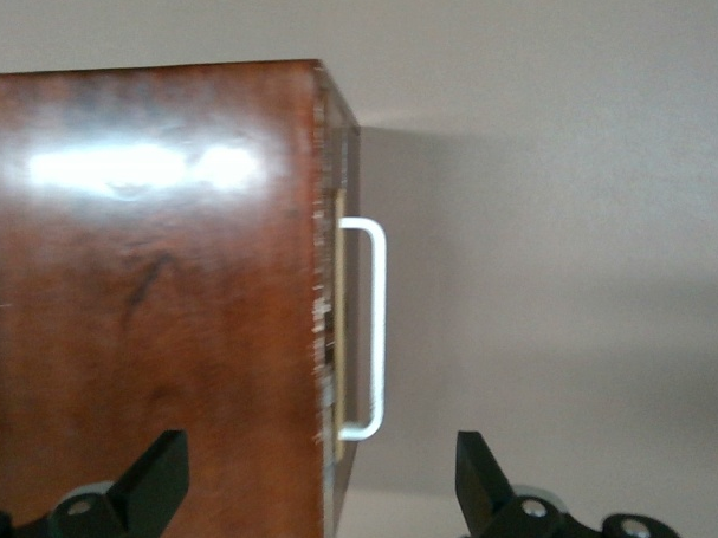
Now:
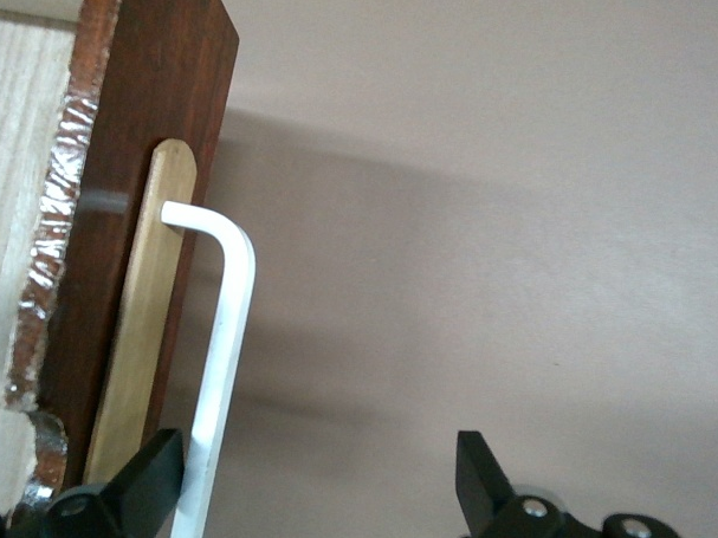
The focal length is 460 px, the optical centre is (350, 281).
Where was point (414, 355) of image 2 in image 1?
[541, 268]
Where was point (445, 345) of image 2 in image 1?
[560, 259]
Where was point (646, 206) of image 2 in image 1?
[681, 152]
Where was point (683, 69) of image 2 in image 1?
[702, 54]
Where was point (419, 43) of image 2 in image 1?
[520, 64]
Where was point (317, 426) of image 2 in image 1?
[487, 319]
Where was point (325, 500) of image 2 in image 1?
[498, 361]
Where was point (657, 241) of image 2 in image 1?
[689, 173]
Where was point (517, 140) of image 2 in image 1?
[593, 121]
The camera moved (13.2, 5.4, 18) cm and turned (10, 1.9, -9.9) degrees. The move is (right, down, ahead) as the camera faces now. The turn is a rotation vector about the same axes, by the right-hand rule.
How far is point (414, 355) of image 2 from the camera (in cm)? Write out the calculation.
Same point in image 1: (541, 268)
Lens distortion: small
Corrected for the turn = (541, 268) rotated by (-10, -1.9, 9.9) degrees = (519, 380)
Parallax in x = 519 - 414 = 105 px
Pixels from centre = 519 - 350 = 169 px
Depth = (focal length · move right - pixels from centre · move ahead) / parallax = (460 · 13.2 - 169 · 18) / 105 = (6072 - 3042) / 105 = 3030 / 105 = 28.9 cm
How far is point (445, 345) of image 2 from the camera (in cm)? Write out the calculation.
Same point in image 1: (560, 259)
Lens distortion: small
Corrected for the turn = (560, 259) rotated by (-10, -1.9, 9.9) degrees = (538, 374)
Parallax in x = 538 - 445 = 93 px
Pixels from centre = 538 - 350 = 188 px
Depth = (focal length · move right - pixels from centre · move ahead) / parallax = (460 · 13.2 - 188 · 18) / 93 = (6072 - 3384) / 93 = 2688 / 93 = 28.9 cm
